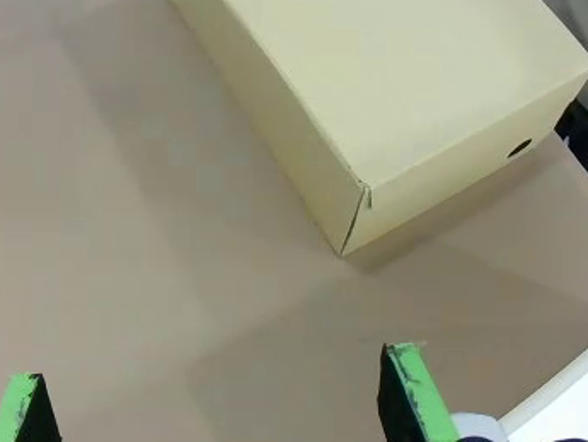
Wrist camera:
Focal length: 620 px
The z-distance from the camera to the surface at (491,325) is 45 centimetres.
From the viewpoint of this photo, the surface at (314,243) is 47 centimetres away.
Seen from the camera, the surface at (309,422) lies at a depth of 42 centimetres.
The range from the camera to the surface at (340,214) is 42 centimetres.
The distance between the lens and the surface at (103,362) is 43 centimetres.
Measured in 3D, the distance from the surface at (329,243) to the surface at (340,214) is 6 centimetres.
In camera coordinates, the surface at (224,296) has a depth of 45 centimetres.
